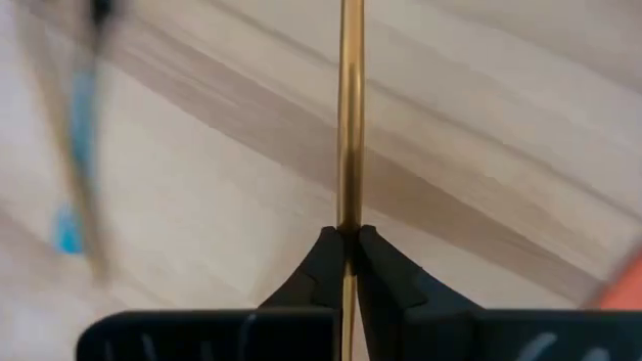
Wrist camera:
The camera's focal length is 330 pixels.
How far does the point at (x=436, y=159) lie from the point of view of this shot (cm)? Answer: 13.6 centimeters
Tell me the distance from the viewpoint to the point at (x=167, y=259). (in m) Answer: 0.171 meters
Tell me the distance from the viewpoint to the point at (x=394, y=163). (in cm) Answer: 14.0 centimeters
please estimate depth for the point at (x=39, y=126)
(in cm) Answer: 18.3 centimeters
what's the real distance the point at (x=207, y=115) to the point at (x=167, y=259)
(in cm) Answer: 7.8 centimeters
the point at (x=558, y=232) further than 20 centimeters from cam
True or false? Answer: False
